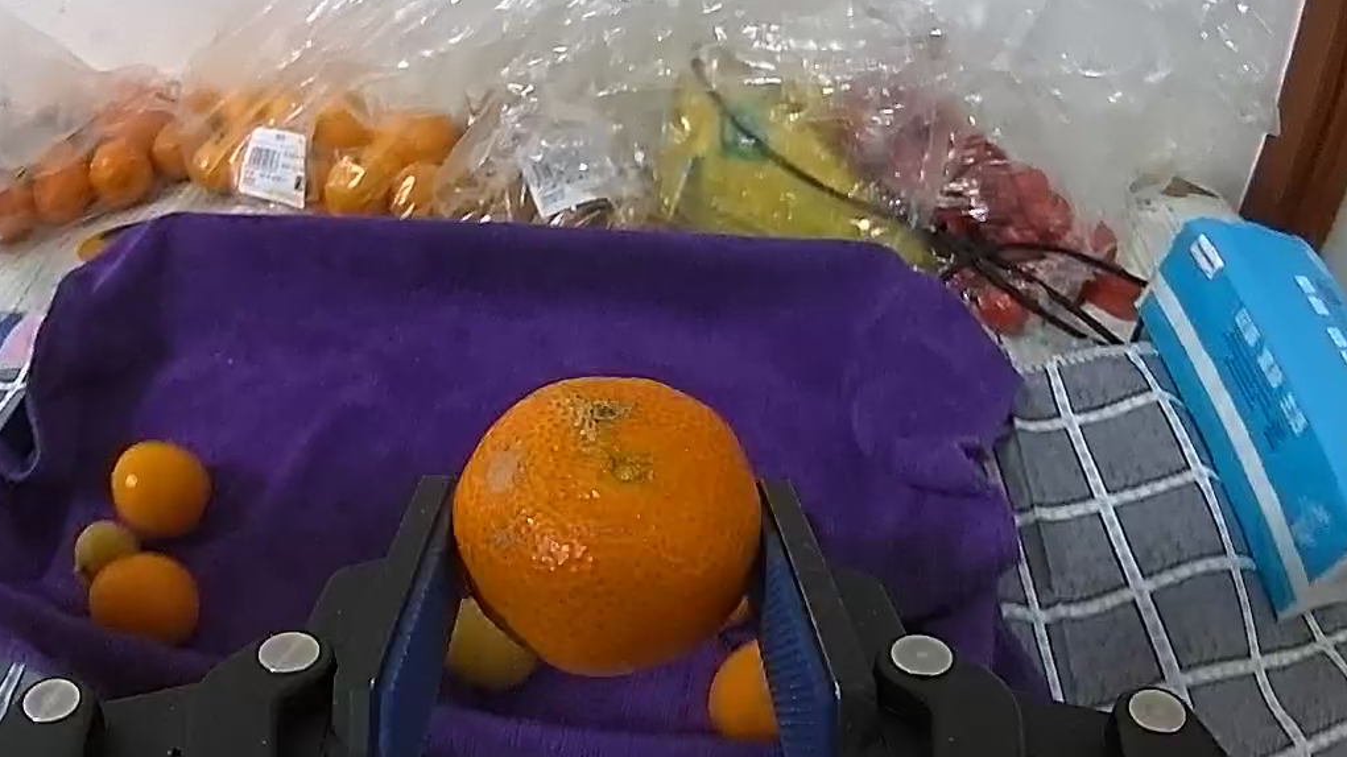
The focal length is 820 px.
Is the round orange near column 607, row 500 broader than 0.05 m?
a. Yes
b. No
b. No
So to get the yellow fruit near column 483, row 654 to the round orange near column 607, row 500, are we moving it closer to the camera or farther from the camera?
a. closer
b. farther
a. closer
